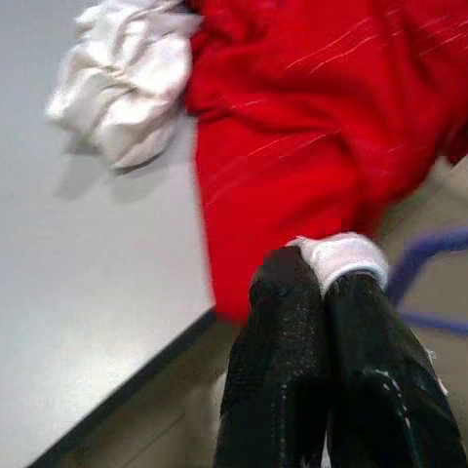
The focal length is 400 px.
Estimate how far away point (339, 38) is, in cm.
26.5
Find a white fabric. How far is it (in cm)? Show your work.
Pixel: (124, 75)
Opposite edges: (66, 56), (181, 94)
Apparent span = √((181 - 66)² + (94 - 56)²) = 121 px
Physical span ≈ 9.0 cm
Distance from the camera = focal length × physical span / apparent span = 400 × 9.0 / 121 = 29.8 cm
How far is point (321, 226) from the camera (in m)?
0.237
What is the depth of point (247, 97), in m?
0.290
